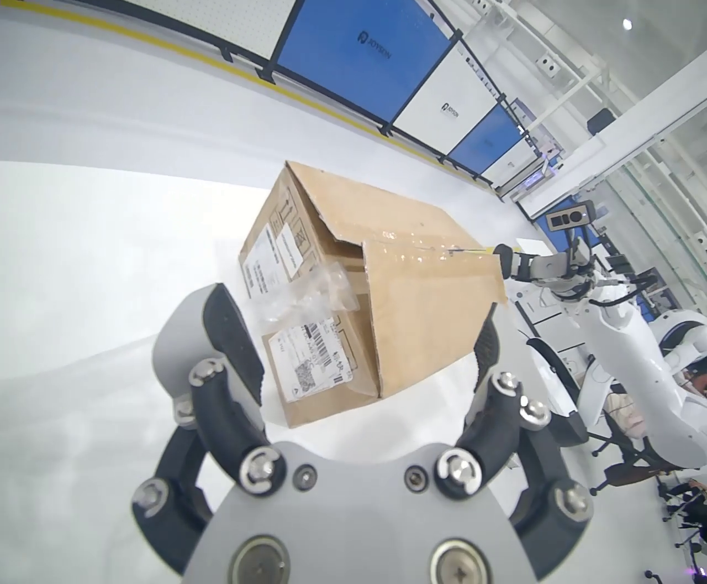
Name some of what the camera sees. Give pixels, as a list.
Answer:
- crumpled clear plastic pouch (312, 290)

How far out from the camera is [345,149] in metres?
2.24

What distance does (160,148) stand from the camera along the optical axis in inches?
44.04

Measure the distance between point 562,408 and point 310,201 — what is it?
78.65 inches

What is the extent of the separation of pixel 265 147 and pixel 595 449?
3.76 metres

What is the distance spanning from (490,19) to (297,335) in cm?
703.6

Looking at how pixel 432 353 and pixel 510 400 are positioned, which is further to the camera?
pixel 432 353

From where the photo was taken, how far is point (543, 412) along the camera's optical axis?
7.5 cm

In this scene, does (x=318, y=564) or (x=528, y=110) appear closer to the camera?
(x=318, y=564)

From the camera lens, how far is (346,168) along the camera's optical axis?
210.9 centimetres

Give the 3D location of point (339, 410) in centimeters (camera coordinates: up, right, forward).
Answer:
(-10.1, -1.8, 22.4)

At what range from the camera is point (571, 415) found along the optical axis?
1567 millimetres

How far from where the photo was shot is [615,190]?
4.99 meters

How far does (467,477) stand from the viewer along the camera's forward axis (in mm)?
55

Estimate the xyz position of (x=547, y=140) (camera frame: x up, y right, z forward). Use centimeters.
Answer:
(297.0, 364.5, 495.6)

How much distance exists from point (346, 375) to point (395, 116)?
330.5cm

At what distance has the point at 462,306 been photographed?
0.30 metres

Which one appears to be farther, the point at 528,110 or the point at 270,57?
the point at 528,110
